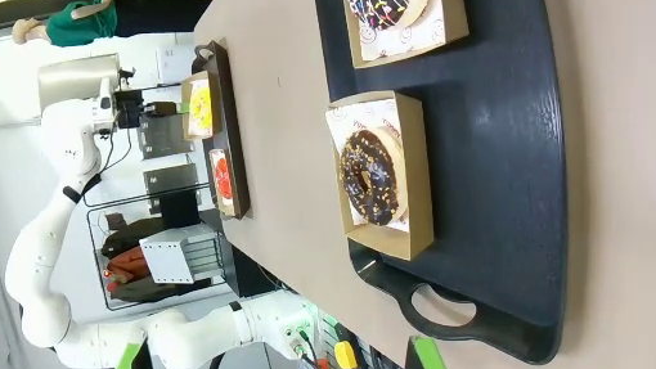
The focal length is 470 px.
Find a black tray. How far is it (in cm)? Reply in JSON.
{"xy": [486, 89], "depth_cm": 30.4}
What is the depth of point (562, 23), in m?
0.23
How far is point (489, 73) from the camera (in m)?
0.30
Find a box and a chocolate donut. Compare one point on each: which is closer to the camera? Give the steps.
Box: at (443, 23), depth ≈ 29.5 cm
Chocolate donut: at (372, 160), depth ≈ 42.0 cm
Compare the depths: 29.5 < 42.0
Closer: box
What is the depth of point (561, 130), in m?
0.25
